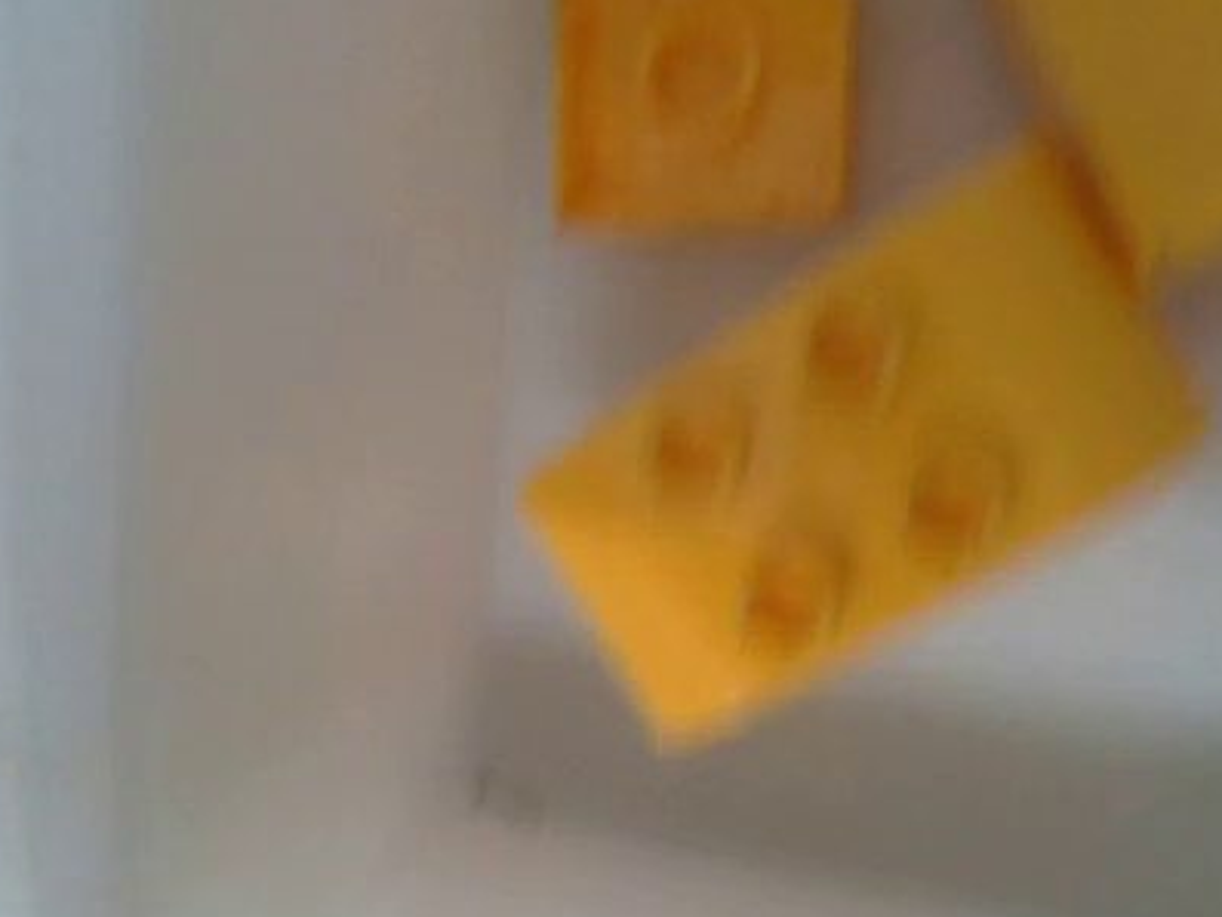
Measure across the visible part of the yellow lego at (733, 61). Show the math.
Physical size ~ 3.1 cm
Edge pixels: (558, 61), (851, 61)
Size in pixels = 851 - 558 = 293 px
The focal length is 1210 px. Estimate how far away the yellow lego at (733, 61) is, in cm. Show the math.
Distance from the camera = focal length * physical size / size in pixels = 1210 * 3.1 / 293 = 12.8 cm
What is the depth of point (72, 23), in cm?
8.8
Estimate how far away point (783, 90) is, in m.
0.124
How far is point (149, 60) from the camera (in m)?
0.091
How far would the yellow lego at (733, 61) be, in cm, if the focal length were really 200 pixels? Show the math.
Distance from the camera = focal length * physical size / size in pixels = 200 * 3.1 / 293 = 2.1 cm
